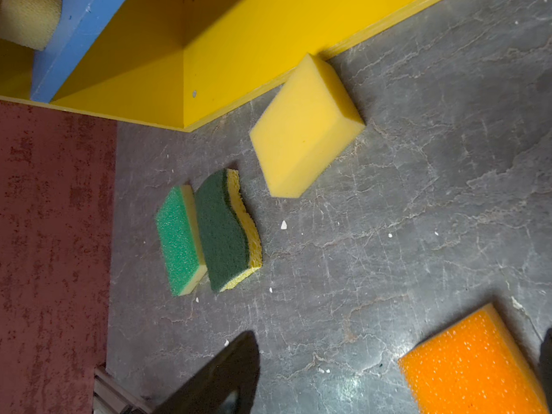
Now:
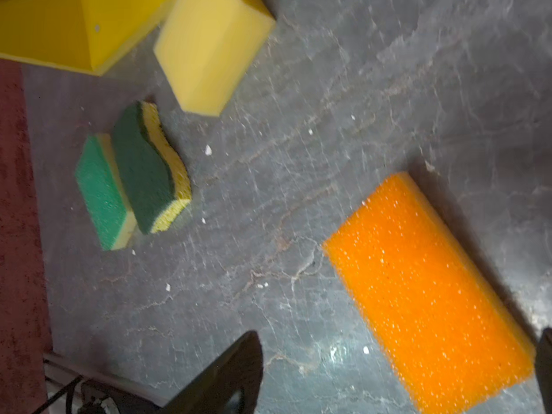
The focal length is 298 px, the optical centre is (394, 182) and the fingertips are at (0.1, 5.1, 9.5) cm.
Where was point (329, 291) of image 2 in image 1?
[394, 398]
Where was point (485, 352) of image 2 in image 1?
out of view
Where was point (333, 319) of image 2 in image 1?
out of view
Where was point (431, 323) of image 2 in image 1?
out of view
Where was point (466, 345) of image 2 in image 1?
out of view
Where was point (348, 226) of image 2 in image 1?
[429, 351]
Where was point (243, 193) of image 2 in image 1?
[314, 275]
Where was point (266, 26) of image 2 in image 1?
[356, 130]
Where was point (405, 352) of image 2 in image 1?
out of view
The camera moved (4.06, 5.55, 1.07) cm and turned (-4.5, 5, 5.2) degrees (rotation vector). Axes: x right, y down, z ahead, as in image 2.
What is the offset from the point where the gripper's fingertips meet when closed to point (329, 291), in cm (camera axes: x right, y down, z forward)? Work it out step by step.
In image 1: (394, 398)
Lens distortion: small, but non-square pixels can throw off triangulation
Estimated depth: about 21.6 cm
Right of the camera: about -4.8 cm
Down from the camera: about 7.4 cm
Offset = (right, down, depth) - fingertips = (-4.8, 7.4, 21.6) - (0.1, 5.1, 9.5) = (-4.9, 2.3, 12.1) cm
Between the fingers? no
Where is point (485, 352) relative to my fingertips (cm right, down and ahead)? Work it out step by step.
In image 1: out of view, so can't triangulate
Estimated depth: about 14.5 cm
Right of the camera: about 4.4 cm
Down from the camera: about 7.7 cm
Offset = (right, down, depth) - fingertips = (4.4, 7.7, 14.5) - (0.1, 5.1, 9.5) = (4.3, 2.6, 5.0) cm
Between the fingers? no
